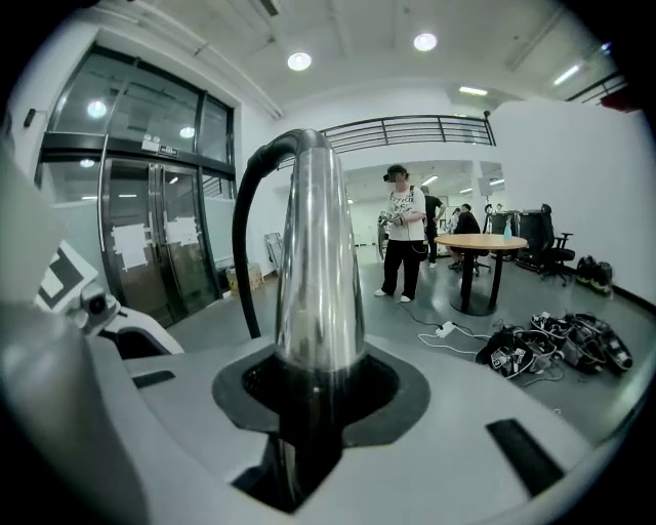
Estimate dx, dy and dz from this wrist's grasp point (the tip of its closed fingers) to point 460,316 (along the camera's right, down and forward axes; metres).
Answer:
(1.435, 0.573, 1.139)

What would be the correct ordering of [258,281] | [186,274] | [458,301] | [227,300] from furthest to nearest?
[258,281]
[227,300]
[186,274]
[458,301]

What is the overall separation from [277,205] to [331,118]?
2.936m

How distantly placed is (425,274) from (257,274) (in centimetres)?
338.6

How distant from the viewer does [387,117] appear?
9.913 ft

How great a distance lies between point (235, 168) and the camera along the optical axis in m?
3.089

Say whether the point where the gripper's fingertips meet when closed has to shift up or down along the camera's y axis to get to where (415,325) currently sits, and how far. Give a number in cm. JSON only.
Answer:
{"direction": "down", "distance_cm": 63.2}

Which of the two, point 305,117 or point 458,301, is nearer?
point 458,301

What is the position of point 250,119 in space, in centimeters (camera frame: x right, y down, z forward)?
(-192.7, -361.4, 306.0)

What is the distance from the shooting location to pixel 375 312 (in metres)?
1.716

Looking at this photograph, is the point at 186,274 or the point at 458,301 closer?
the point at 458,301

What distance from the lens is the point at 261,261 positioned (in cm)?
363.2

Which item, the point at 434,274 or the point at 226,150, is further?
the point at 226,150

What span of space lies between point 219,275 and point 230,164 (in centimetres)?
248.5

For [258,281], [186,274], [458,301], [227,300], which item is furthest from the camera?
[258,281]

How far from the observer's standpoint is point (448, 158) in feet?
9.106

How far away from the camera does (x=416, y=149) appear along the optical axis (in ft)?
9.775

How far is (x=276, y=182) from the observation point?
13.575 ft

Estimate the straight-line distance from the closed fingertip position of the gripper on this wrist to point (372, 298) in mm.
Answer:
2143

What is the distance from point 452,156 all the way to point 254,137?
5.027 metres

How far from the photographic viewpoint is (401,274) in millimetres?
2802

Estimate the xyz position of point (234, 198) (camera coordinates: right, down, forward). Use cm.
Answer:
(-210.0, -136.2, 322.5)

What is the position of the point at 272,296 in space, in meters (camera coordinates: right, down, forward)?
(-0.909, 0.713, 2.606)

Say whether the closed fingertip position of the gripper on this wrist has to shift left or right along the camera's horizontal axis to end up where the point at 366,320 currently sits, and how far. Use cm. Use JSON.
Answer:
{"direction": "right", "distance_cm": 47.4}

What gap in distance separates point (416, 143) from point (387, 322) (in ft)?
13.382

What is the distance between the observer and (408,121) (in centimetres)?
293.7

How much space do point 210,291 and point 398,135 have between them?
5.505 meters
